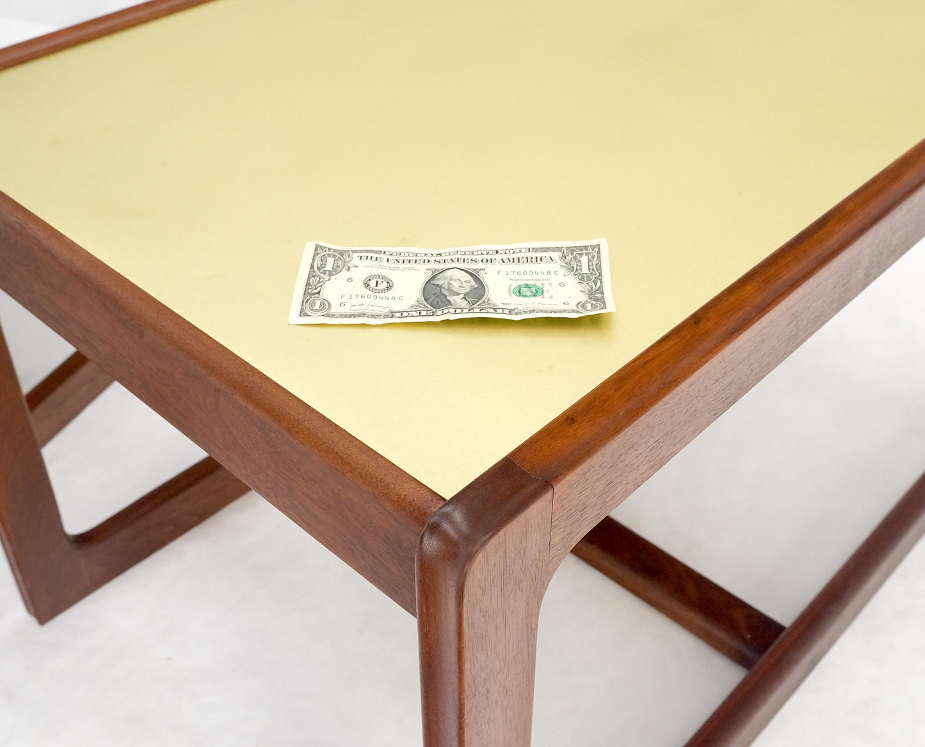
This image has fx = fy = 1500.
Query: How long is the one dollar bill at pixel x=450, y=283? I need it in millimetres. Roughly is fine. Write numbers in words.
Result: One hundred fifty-five millimetres
